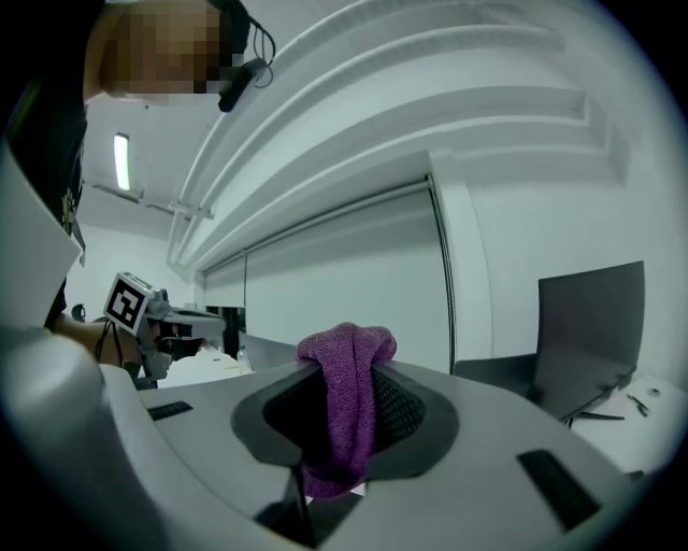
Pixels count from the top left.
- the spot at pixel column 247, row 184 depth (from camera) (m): 1.069
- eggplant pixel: No eggplant in view
